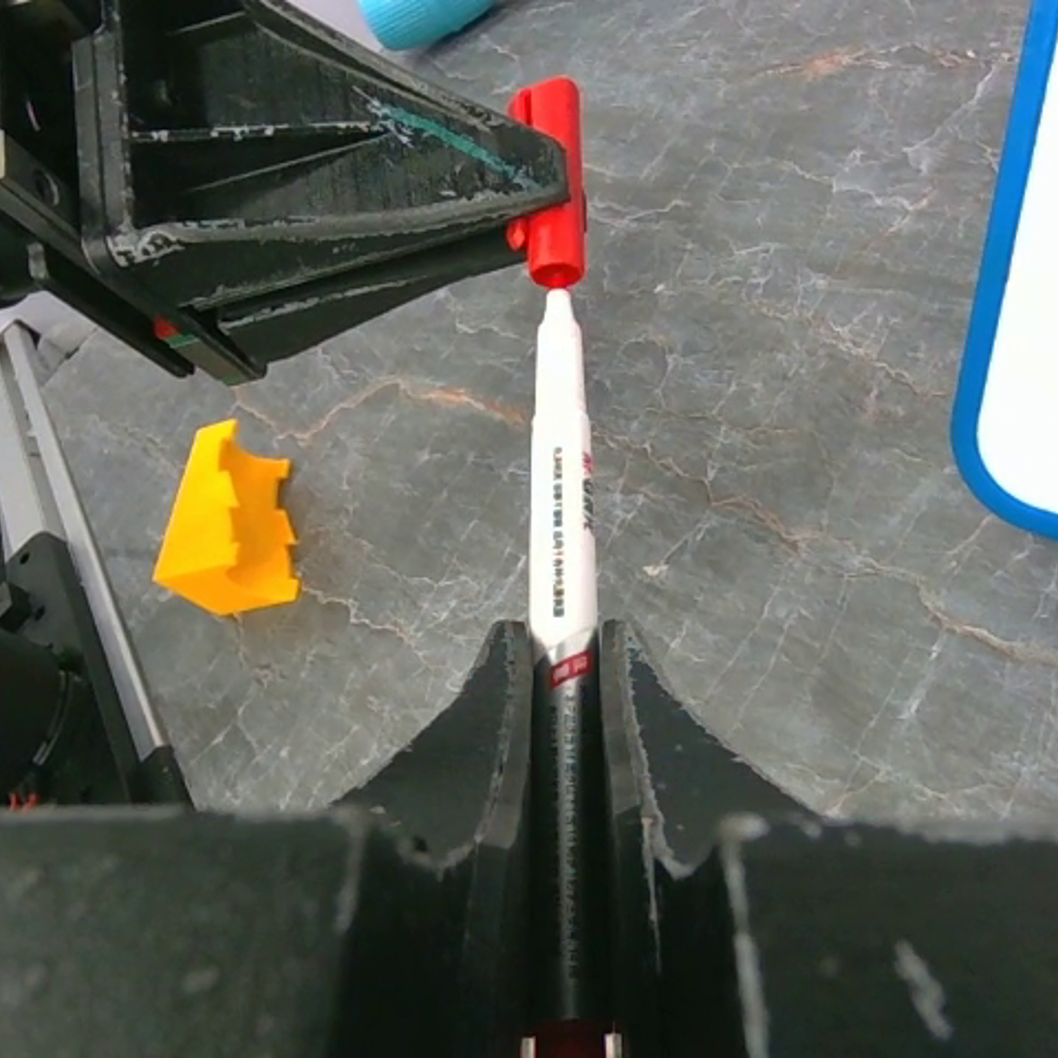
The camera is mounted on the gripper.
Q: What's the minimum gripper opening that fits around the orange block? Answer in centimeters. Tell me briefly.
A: 4.0 cm
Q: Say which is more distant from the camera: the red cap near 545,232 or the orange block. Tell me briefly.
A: The orange block lies farther out.
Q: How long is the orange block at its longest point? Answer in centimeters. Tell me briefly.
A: I'd say 7.0 cm.
